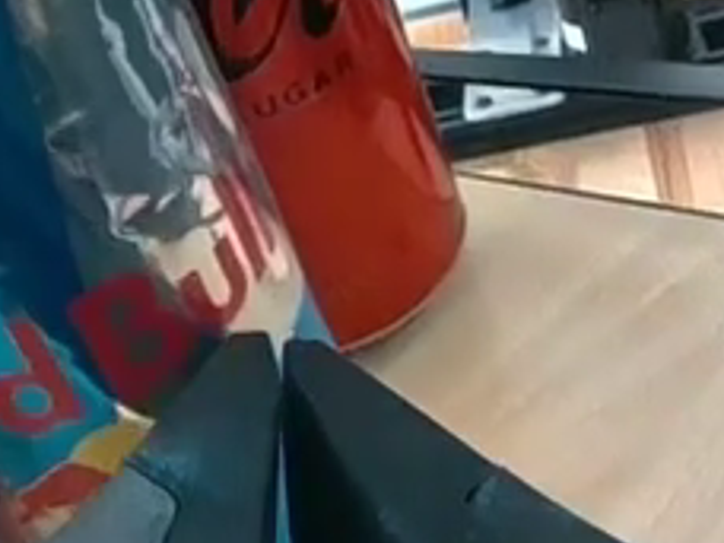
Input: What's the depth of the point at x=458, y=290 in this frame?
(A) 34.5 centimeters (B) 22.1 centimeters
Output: (B) 22.1 centimeters
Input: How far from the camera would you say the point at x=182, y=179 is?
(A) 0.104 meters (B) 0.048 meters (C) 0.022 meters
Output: (A) 0.104 meters
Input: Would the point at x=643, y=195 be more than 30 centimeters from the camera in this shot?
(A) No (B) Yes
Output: (B) Yes
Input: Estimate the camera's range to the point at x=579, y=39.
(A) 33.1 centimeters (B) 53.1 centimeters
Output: (B) 53.1 centimeters
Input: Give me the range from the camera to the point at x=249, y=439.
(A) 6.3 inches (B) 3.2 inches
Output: (B) 3.2 inches
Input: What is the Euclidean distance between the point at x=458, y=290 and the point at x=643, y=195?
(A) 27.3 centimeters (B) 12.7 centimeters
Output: (A) 27.3 centimeters
